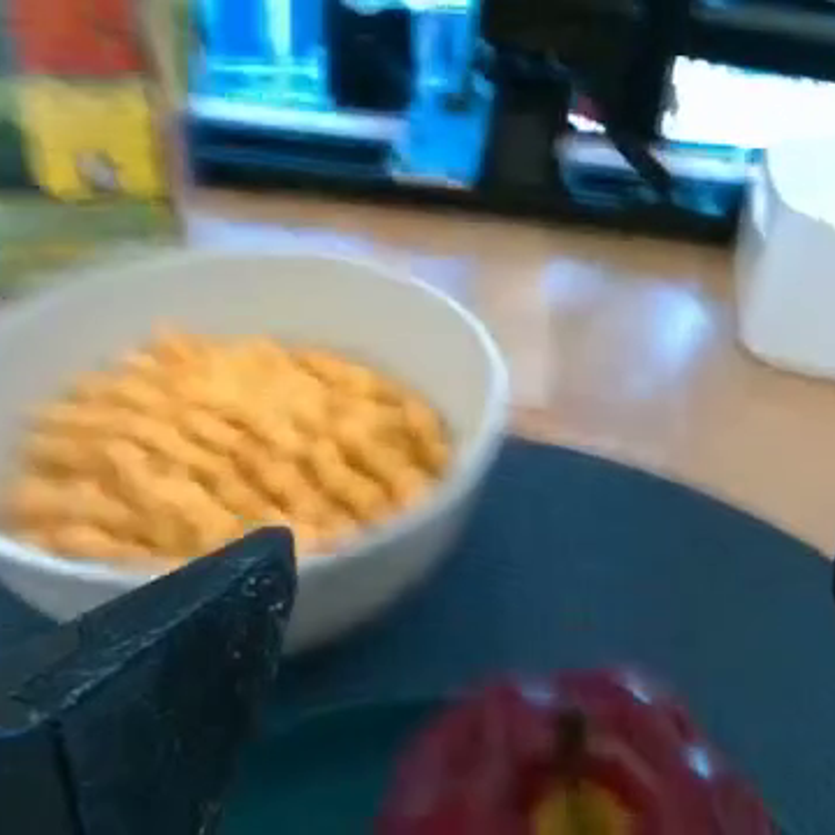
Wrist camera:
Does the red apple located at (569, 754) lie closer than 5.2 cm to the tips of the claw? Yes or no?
Yes.
